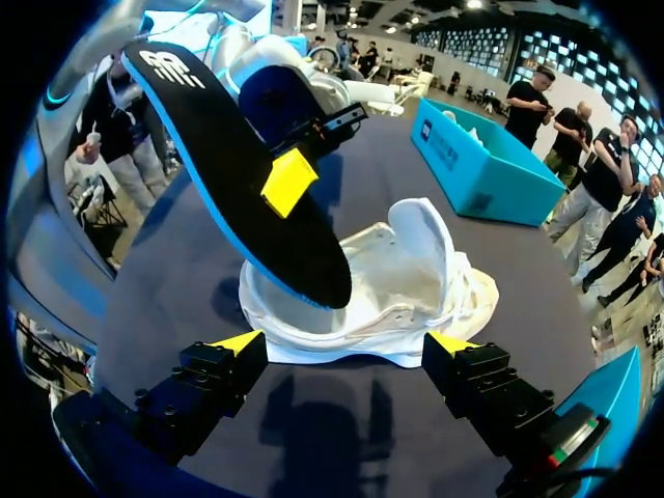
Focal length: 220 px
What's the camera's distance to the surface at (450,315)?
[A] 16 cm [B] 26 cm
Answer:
A
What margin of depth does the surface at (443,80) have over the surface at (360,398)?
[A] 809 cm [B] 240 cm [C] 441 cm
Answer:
C
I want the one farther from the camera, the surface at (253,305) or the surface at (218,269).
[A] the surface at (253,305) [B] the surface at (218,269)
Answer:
B
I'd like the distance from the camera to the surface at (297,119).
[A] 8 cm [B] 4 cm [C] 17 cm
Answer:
C
